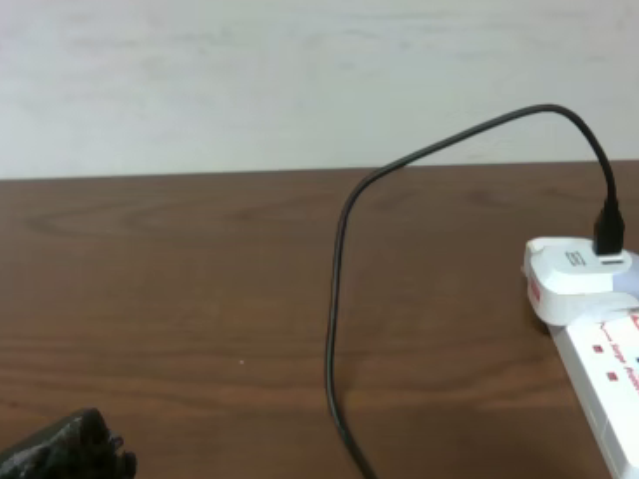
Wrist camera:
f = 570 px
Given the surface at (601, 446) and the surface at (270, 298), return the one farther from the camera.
The surface at (270, 298), it's more distant.
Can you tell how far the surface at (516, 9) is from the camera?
Roughly 530 mm.
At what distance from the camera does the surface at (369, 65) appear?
I'd say 564 mm.
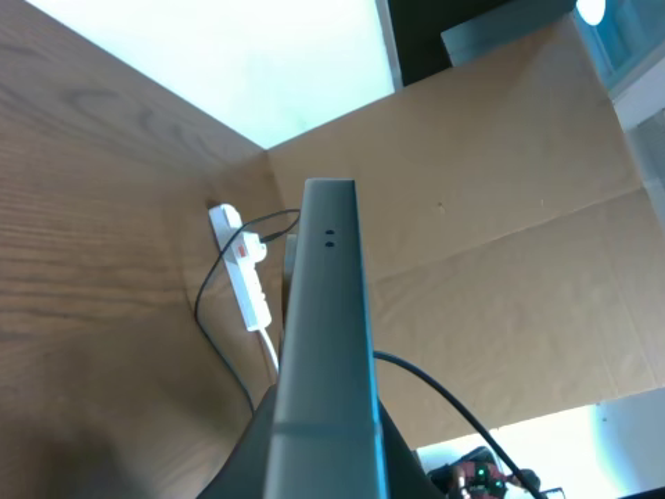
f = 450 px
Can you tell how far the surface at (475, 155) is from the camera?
Roughly 1053 mm.
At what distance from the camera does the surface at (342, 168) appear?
I'd say 1132 mm.
